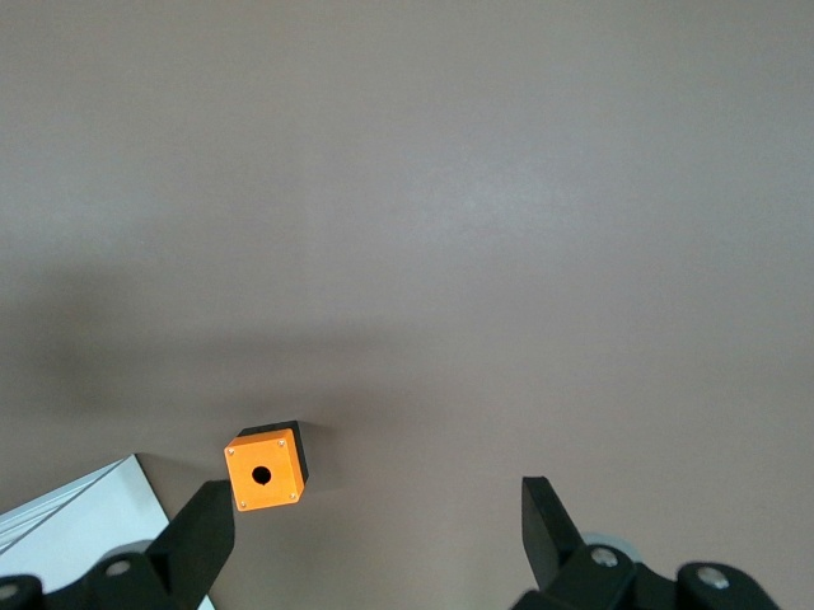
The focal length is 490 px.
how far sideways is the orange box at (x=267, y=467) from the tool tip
146 mm to the left.
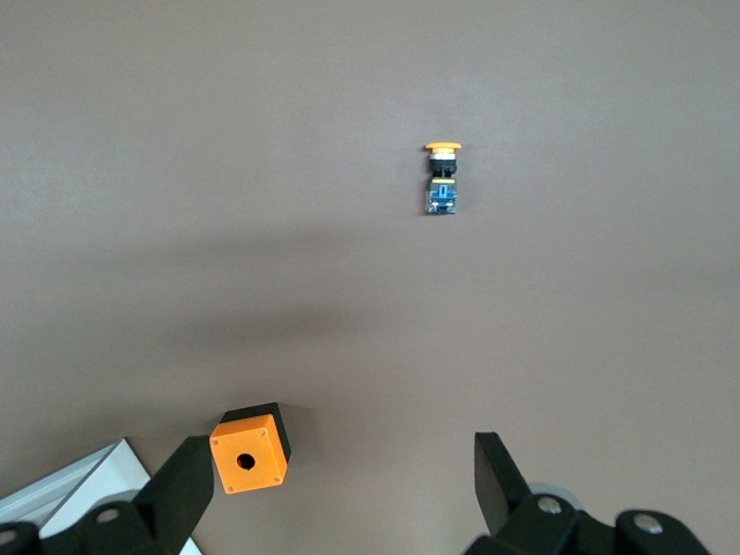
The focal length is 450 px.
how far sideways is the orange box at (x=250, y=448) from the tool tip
130 mm to the left.
